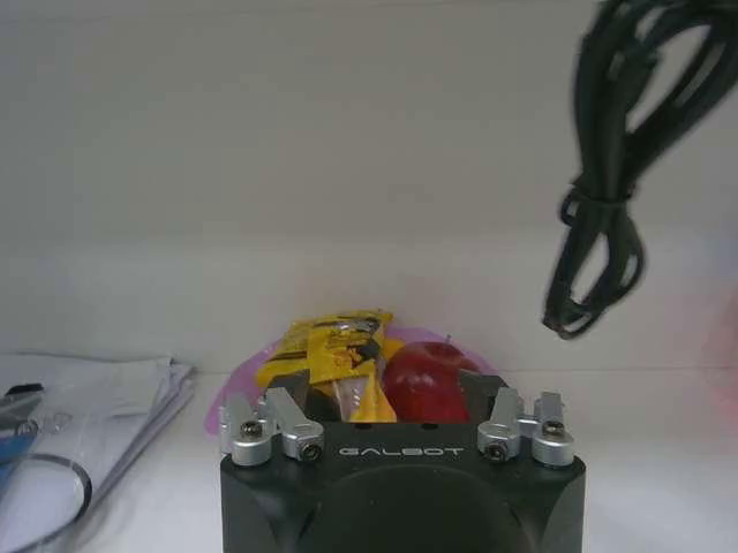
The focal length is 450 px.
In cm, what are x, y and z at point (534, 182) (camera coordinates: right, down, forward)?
(14.5, -8.3, 38.6)

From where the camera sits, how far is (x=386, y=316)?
41.1 centimetres

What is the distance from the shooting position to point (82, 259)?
0.43 m

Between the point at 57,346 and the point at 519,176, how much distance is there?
48.2 cm

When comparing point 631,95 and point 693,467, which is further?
point 693,467

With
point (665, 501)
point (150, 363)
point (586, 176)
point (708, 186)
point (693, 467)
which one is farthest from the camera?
point (150, 363)

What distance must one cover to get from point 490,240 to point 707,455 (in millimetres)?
232

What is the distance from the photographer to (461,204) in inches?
15.55

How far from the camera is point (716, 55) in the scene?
0.11 m

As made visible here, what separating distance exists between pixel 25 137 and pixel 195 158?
15.0 cm

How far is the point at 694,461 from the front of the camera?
1.098 feet

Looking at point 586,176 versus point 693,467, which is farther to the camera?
point 693,467

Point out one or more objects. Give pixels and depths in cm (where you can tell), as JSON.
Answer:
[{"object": "pink dish", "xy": [238, 392]}, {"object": "yellow snack packet", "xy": [329, 346], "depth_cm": 34.4}]

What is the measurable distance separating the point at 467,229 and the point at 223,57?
9.81 inches

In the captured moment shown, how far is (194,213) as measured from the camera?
408mm

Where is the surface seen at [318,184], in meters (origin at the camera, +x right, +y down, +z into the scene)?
(-0.040, -0.082, 0.394)

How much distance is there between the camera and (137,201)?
1.330 feet

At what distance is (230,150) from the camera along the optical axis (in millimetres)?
387
